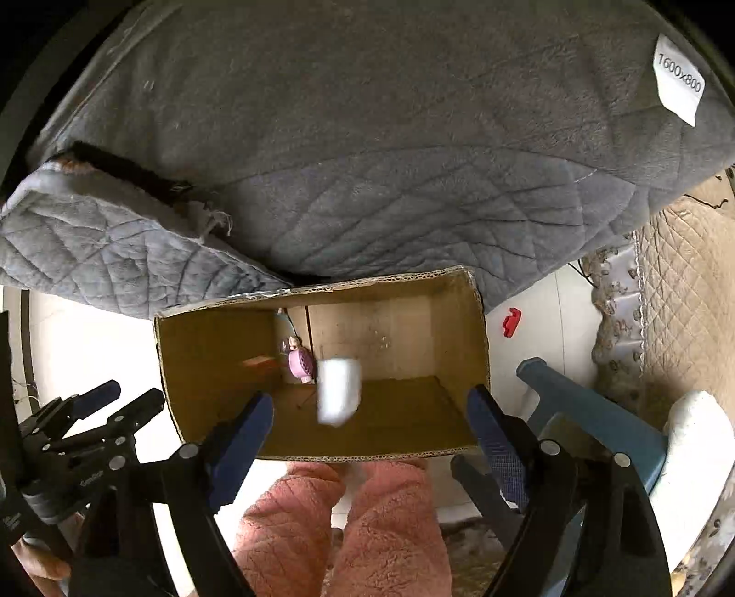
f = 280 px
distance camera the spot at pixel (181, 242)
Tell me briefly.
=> Somewhere near 179 mm.
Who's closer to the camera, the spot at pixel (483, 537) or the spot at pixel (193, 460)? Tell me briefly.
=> the spot at pixel (193, 460)
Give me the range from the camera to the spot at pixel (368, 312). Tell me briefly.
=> Roughly 637 mm.
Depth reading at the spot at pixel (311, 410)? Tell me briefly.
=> Depth: 463 mm.
